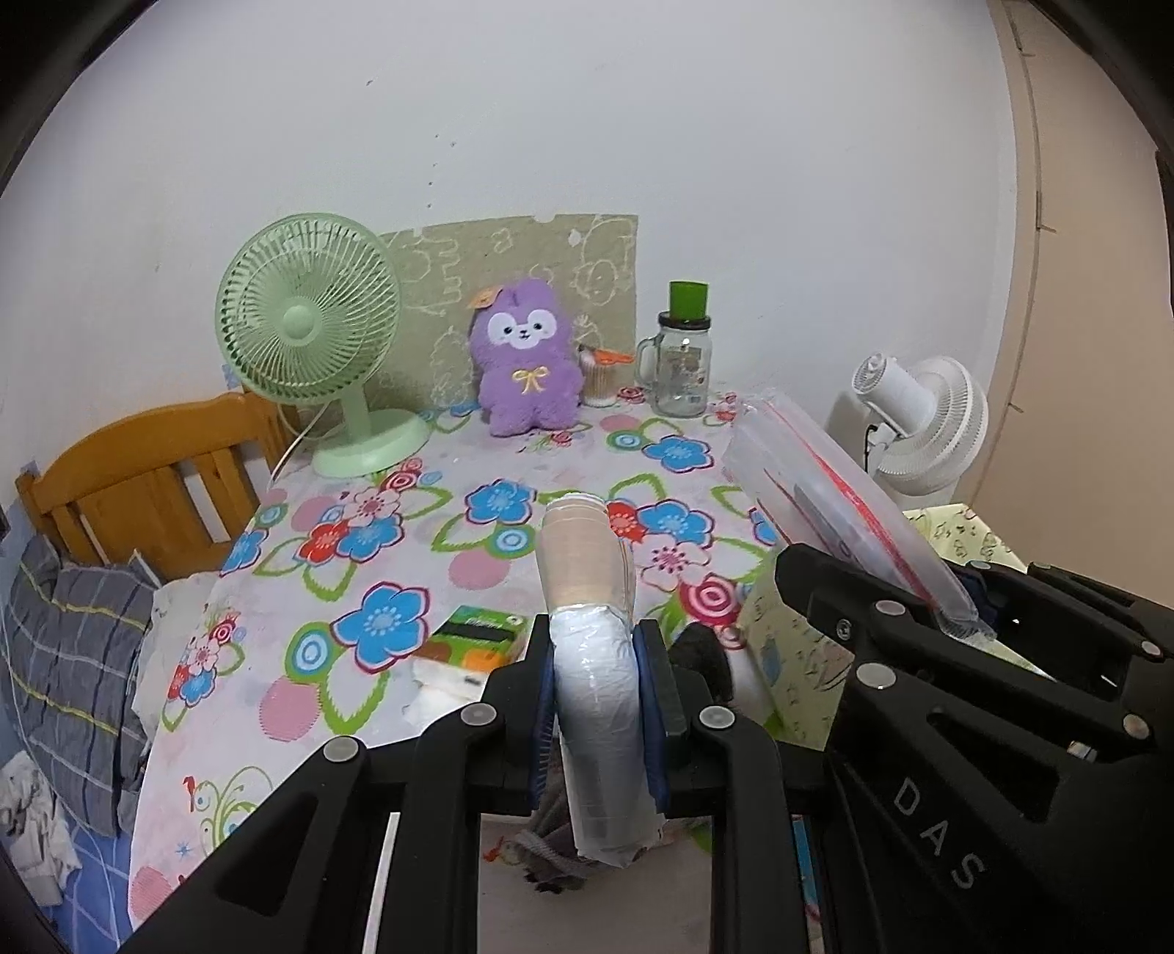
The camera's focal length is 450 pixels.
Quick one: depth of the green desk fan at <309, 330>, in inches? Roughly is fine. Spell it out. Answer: Fourteen inches
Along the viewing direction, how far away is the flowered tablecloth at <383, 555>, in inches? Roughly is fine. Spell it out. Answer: Fifteen inches
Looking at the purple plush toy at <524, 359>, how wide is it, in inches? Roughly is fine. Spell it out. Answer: Five inches
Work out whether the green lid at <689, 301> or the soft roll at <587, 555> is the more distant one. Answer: The green lid
